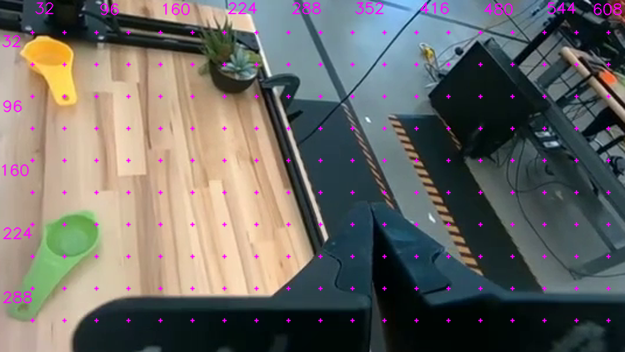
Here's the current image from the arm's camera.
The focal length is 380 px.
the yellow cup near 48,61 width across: 6.2 cm
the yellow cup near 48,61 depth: 64.2 cm
